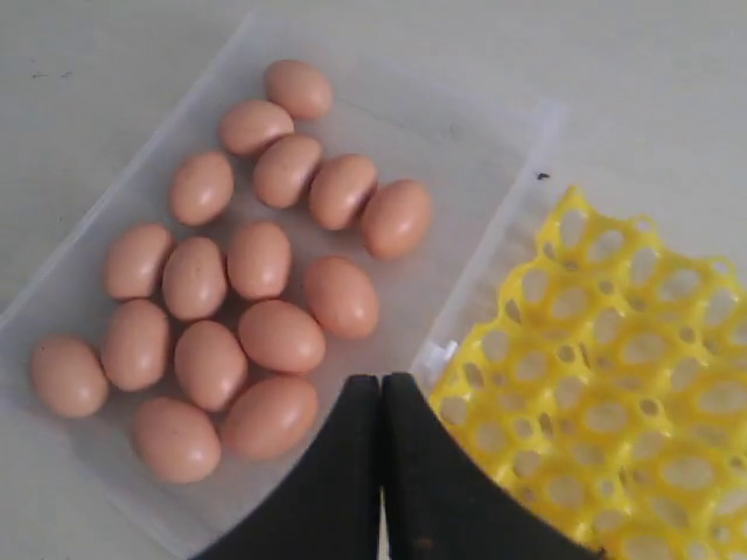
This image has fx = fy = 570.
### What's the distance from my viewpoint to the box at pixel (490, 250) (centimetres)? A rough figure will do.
Depth: 40 cm.

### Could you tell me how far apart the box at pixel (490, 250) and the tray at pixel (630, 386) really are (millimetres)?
I get 126 mm.

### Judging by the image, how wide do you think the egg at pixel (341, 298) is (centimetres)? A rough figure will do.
4 cm, roughly.

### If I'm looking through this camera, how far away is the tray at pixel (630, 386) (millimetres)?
Its depth is about 327 mm.

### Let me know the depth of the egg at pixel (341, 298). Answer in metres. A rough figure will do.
Somewhere near 0.35 m.

